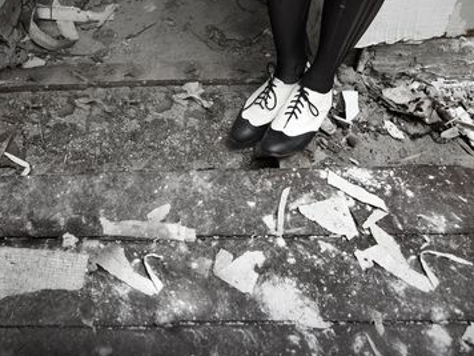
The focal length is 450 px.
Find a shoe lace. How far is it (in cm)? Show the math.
Position in the image: (266, 94)
Edge pixels: (262, 108), (273, 66)
Span in pixels = sqrt((273 - 262)^2 + (108 - 66)^2) = 43 px
True span ≈ 12.1 cm
Depth = focal length * true span / span in pixels = 450 * 12.1 / 43 = 126.6 cm
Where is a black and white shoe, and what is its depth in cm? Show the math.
Position in the image: (260, 111)
Edge pixels: (235, 146), (281, 80)
Span in pixels = sqrt((281 - 235)^2 + (146 - 80)^2) = 80 px
True span ≈ 22.1 cm
Depth = focal length * true span / span in pixels = 450 * 22.1 / 80 = 124.3 cm
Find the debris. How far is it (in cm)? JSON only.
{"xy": [24, 274], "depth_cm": 93.8}
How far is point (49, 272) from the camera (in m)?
0.936
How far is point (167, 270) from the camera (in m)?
0.927
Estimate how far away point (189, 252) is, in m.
0.947
